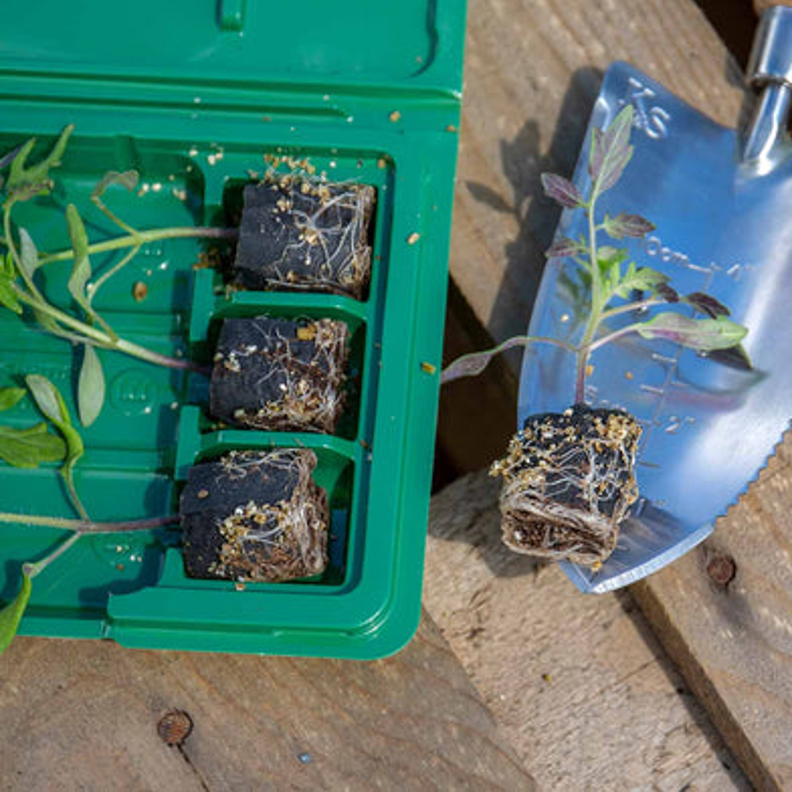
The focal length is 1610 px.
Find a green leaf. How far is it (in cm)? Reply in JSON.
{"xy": [79, 259], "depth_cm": 33.5}
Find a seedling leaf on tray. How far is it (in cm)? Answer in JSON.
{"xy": [91, 386], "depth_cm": 34.5}
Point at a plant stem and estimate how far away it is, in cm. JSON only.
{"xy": [592, 304], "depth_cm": 34.2}
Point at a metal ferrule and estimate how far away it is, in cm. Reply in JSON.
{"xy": [784, 77], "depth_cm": 35.9}
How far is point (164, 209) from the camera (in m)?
0.371
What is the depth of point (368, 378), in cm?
34.6
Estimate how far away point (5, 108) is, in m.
0.359
